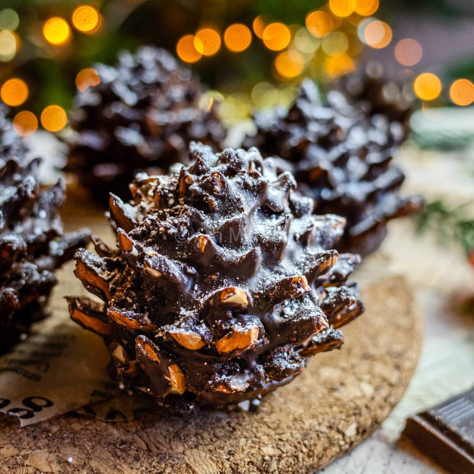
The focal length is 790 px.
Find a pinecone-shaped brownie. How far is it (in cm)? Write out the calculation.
Location: (217, 281)
Edge pixels: (73, 317), (357, 255)
Apparent size = sqrt((357 - 73)^2 + (317 - 255)^2) = 291 px
Actual size: about 7.5 cm
Depth = focal length * actual size / apparent size = 790 * 7.5 / 291 = 20.4 cm
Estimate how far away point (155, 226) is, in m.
0.203
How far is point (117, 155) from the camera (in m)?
0.255
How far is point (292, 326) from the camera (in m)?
0.201
